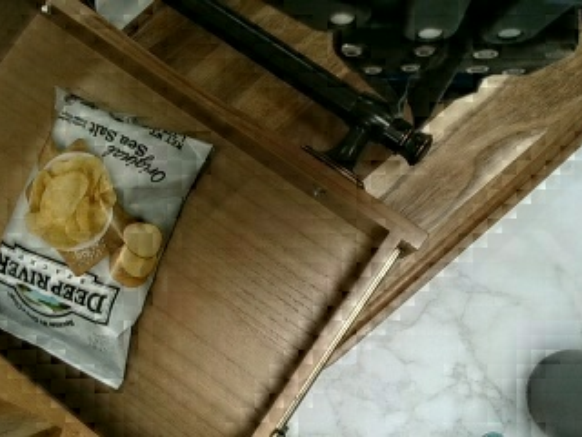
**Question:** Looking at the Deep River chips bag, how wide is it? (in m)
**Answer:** 0.111 meters

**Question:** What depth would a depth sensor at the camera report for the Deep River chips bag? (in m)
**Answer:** 0.391 meters

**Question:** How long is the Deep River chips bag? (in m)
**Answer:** 0.175 meters

